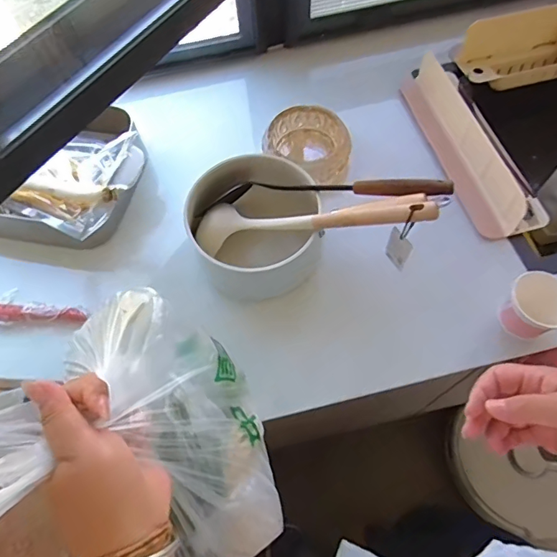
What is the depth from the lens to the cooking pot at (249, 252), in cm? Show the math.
Edge pixels: (254, 154), (254, 302)
True span across the view ≈ 21.8 cm
Span in pixels = 302 − 154 = 148 px
Focal length ≈ 460 px
Depth = focal length × true span ÷ span in pixels = 460 × 21.8 ÷ 148 = 67.8 cm
